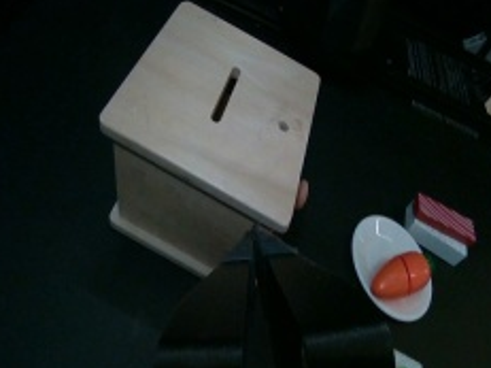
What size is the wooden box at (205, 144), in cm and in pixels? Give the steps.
Actual size ≈ 14.4 cm
Endpoints: (115, 93), (294, 196)
Size in the image = sqrt((294 - 115)^2 + (196 - 93)^2) = 207 px
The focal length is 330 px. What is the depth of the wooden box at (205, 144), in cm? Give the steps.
Depth = focal length * actual size / size in the image = 330 * 14.4 / 207 = 23.0 cm
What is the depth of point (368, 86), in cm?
53.3
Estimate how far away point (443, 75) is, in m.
0.613
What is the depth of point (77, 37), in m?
0.413
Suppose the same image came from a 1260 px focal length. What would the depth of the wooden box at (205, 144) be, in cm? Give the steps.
Depth = focal length * actual size / size in the image = 1260 * 14.4 / 207 = 87.7 cm
